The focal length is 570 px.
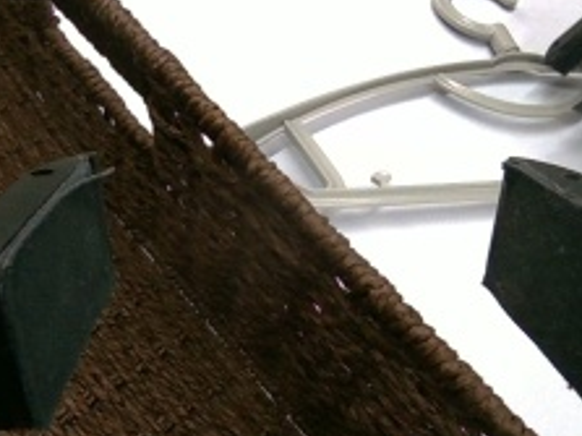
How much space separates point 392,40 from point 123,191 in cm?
20.7

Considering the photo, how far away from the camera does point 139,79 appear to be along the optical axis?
177 mm

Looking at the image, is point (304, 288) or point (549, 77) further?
point (549, 77)

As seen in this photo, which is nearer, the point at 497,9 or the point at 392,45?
the point at 392,45

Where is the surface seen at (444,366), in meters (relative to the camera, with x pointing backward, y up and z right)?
(-0.124, -0.033, 0.034)

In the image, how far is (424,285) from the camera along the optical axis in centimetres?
27.4

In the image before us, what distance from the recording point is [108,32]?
0.177m

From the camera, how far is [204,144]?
16.5 cm

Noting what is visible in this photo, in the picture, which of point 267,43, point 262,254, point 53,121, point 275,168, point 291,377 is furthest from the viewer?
point 267,43

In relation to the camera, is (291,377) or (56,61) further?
(56,61)

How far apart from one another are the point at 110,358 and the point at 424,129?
21.0 centimetres

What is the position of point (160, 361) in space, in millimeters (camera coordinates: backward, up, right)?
(-230, -60, -54)

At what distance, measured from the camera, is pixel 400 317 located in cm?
12.9

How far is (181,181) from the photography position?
19.3 cm

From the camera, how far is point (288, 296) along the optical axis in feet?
0.558

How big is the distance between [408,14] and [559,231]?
32.0cm

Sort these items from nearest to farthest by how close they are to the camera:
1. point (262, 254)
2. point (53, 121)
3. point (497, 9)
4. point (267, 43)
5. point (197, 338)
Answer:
point (262, 254) < point (197, 338) < point (53, 121) < point (267, 43) < point (497, 9)

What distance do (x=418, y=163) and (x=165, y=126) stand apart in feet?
0.574

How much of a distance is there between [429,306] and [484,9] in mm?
235

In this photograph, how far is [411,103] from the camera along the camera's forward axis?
13.33 inches

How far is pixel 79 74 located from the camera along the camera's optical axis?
0.750ft

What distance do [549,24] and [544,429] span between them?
28.2cm

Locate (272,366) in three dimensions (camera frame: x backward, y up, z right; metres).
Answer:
(-0.215, -0.057, -0.007)
